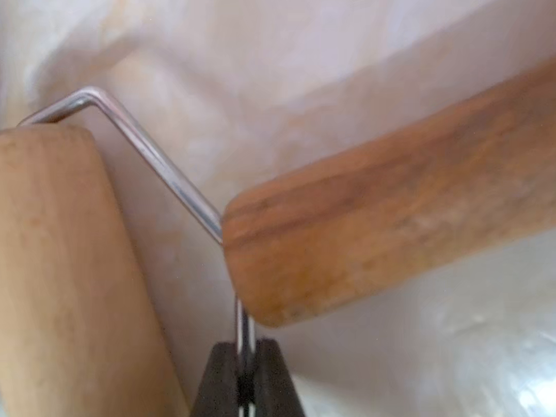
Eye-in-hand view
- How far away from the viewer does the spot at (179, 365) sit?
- 113 mm from the camera.
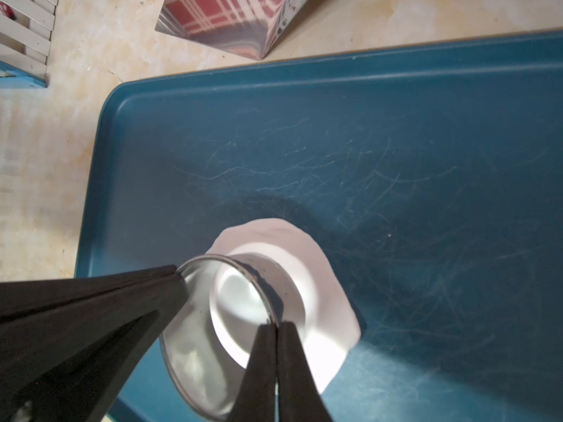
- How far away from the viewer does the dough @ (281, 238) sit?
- 149 mm from the camera.
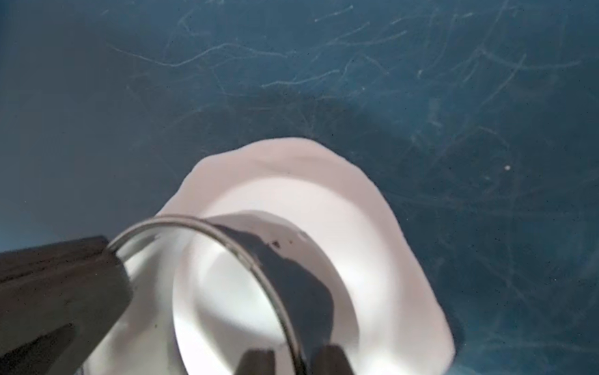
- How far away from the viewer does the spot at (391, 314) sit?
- 148 mm from the camera.
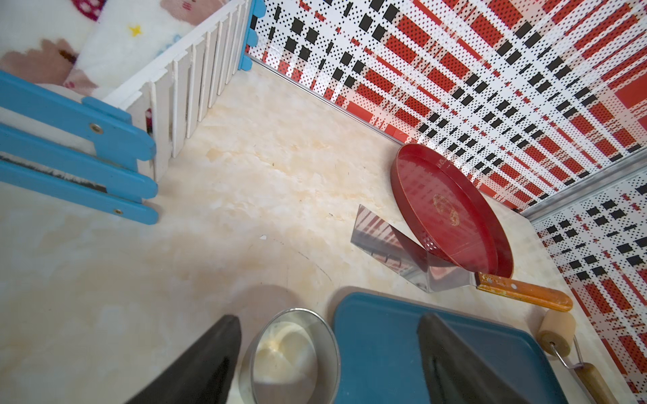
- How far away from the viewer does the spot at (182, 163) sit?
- 234 mm from the camera.
